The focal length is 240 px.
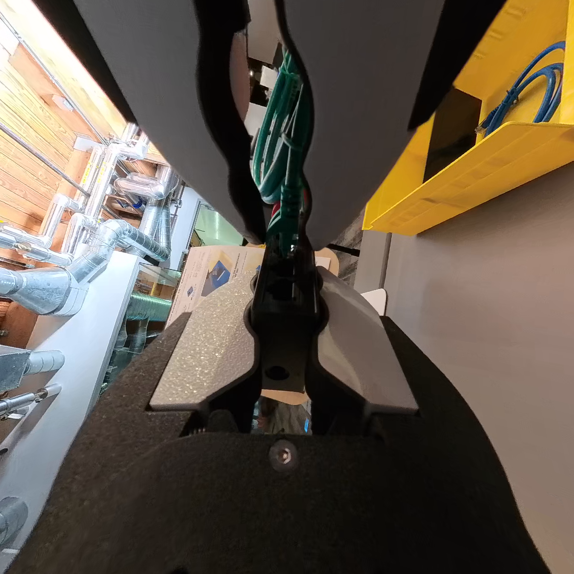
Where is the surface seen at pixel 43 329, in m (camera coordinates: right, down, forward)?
(-2.517, 0.434, 2.489)

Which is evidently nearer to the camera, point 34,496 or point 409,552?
point 409,552

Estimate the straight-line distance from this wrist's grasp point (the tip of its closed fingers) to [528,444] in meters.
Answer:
0.289

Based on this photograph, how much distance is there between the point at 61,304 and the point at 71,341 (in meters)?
0.467

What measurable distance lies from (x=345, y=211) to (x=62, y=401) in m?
3.481

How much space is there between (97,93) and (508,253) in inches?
133.15

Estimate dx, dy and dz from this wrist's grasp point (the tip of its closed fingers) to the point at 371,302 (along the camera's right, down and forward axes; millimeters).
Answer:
(207, 46, 447)

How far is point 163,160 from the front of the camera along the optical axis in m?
2.969

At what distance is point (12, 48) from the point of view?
1.775 meters

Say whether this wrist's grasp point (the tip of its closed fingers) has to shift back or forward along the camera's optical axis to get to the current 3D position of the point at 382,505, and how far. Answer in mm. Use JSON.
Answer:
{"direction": "back", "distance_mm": 101}

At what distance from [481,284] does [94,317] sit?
3248 mm

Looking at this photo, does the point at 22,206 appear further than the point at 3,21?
Yes

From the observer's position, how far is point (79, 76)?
2069 millimetres

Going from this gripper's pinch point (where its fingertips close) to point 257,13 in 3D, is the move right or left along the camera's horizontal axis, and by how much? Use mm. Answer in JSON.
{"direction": "left", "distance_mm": 572}

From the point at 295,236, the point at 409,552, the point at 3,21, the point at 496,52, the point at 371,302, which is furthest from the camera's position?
the point at 3,21

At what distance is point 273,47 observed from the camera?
184.75 inches

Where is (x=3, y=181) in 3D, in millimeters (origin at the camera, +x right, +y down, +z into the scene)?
(-2580, -958, 2189)

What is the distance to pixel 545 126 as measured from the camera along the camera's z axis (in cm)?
20.6

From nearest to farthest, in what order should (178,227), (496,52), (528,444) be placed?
1. (528,444)
2. (496,52)
3. (178,227)

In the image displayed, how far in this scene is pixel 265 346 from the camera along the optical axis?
0.309ft

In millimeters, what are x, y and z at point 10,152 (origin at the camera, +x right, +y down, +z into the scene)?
(-2515, -1229, 2194)

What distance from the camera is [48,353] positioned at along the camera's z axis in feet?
7.637

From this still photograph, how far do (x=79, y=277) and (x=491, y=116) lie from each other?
3169 millimetres

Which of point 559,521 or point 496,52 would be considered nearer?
point 559,521

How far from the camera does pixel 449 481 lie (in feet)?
0.161

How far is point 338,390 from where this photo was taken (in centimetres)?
6.7

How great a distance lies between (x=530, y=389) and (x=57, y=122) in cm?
399.9
